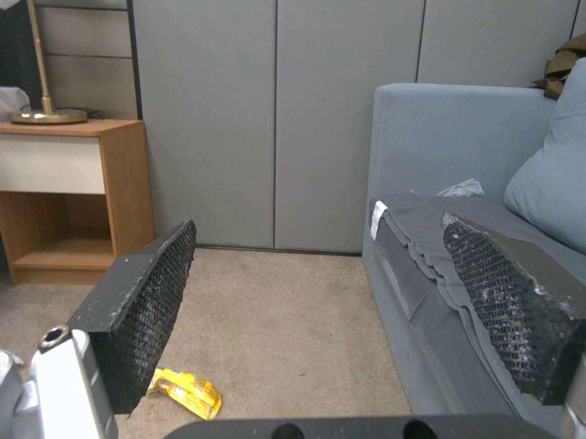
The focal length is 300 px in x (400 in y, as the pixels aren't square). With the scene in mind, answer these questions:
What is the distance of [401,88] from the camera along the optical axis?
3.284 ft

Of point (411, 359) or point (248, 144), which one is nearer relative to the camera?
point (411, 359)

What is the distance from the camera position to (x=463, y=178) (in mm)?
1045

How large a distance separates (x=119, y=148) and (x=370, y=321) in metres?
0.939

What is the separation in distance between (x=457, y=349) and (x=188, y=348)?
706mm

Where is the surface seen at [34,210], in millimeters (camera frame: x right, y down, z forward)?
(-1049, -24, 1204)

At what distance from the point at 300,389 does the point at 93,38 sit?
3.777 ft

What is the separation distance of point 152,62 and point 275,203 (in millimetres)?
616

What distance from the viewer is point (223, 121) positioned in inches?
45.94

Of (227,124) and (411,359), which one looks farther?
(227,124)

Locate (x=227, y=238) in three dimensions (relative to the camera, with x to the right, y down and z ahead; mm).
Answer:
(-292, 67, 1338)

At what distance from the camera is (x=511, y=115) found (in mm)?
986

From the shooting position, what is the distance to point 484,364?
1.260ft

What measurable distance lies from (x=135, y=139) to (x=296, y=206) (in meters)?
0.647

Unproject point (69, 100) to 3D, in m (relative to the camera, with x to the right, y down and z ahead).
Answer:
(-0.867, -0.344, 1.150)

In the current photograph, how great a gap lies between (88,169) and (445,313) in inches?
38.91

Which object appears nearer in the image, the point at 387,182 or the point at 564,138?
the point at 564,138

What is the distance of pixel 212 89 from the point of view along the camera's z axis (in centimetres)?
112.7

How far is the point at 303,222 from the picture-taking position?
1.309 meters

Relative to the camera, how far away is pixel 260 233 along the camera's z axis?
1328 mm

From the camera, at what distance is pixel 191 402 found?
0.690 metres
